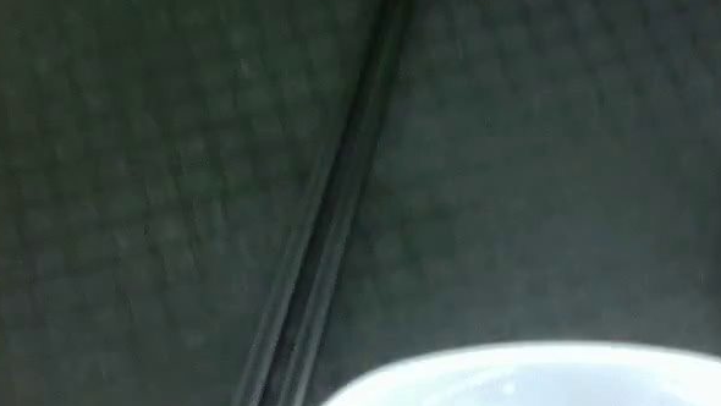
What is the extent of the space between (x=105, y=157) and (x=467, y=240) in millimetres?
104

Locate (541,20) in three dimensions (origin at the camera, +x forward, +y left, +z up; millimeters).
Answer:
(333, -54, 54)

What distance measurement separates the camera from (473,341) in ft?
0.931

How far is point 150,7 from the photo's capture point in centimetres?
33.9

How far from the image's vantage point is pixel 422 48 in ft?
1.082

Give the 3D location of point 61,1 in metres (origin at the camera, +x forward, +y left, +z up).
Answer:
(0.341, 0.089, 0.059)

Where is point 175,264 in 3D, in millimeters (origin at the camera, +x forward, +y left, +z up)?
(298, 49, -17)

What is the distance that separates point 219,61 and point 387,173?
6.2cm

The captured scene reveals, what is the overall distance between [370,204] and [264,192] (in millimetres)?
30

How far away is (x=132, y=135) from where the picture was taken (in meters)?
0.318

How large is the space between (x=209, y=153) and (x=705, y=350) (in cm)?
14.5

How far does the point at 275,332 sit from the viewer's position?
0.286 meters

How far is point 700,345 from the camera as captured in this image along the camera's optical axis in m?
0.281

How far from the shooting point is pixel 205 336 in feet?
0.941

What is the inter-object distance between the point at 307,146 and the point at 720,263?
0.385 ft

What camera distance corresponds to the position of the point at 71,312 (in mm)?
292

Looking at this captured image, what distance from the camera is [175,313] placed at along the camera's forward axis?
291 millimetres
